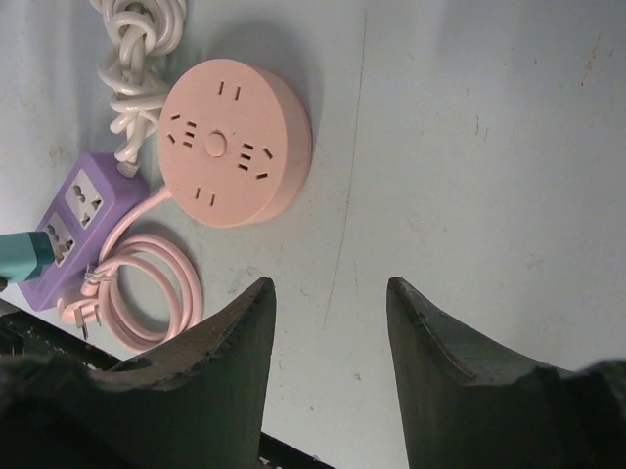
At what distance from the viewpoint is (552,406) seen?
0.130ft

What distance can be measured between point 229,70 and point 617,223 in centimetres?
21.8

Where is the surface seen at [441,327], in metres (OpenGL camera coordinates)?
(0.029, -0.021, -0.094)

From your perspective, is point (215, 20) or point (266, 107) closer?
point (266, 107)

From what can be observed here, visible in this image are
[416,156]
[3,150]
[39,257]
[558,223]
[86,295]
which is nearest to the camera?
[558,223]

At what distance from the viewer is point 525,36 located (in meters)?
0.20

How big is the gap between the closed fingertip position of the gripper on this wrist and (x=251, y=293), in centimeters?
3.3

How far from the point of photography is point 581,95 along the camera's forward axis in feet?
0.62

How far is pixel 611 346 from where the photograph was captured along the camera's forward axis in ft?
0.64

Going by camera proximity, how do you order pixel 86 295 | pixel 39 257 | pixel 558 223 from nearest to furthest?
pixel 558 223 → pixel 39 257 → pixel 86 295

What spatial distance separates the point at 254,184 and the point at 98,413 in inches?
8.13

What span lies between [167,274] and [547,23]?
0.957 feet

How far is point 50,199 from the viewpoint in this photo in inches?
15.45

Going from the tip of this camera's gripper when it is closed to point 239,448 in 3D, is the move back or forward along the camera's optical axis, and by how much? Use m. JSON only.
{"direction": "back", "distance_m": 0.053}

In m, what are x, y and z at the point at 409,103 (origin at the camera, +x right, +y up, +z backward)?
(0.053, 0.072, -0.227)

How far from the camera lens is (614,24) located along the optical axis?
17.9cm

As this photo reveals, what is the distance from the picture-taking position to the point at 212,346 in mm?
88

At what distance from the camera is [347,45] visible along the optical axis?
0.24 meters

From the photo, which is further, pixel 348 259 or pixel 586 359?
pixel 348 259

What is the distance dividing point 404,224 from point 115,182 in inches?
8.34

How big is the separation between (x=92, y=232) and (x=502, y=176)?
0.29 meters

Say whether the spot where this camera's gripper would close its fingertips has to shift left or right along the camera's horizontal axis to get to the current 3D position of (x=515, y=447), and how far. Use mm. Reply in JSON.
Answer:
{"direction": "right", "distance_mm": 18}

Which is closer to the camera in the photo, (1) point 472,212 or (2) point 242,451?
(2) point 242,451

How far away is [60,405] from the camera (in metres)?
0.04

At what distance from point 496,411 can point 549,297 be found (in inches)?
7.38

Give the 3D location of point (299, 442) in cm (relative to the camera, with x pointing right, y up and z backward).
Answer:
(-0.9, -14.5, -29.3)

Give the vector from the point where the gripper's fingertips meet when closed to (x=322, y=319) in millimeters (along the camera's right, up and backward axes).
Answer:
(0, -36, -122)
